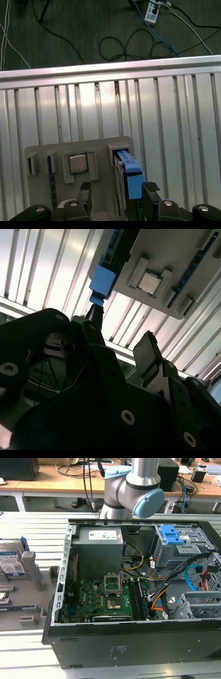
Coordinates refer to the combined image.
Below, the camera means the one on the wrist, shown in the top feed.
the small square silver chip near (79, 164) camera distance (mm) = 357
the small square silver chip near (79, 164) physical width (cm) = 3.2
